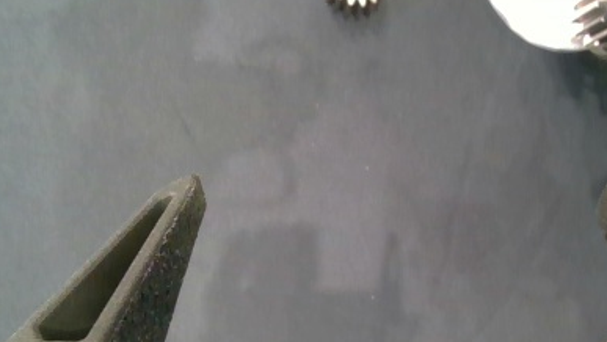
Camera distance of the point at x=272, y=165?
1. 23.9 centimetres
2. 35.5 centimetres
2
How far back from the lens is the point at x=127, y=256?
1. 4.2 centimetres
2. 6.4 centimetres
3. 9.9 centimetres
3
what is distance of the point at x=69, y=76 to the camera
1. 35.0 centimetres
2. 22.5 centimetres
1
